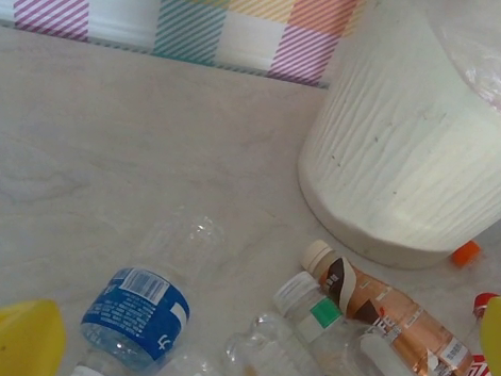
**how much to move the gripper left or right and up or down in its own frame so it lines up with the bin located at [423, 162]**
Right by 12.9 centimetres, down by 7.9 centimetres

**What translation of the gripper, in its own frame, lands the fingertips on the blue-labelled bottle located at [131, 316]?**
Left by 8.9 centimetres, down by 13.5 centimetres, forward by 13.1 centimetres

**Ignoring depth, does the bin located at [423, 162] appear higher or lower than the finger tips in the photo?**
Higher

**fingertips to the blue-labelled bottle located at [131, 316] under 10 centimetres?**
No

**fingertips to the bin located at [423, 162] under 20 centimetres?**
No

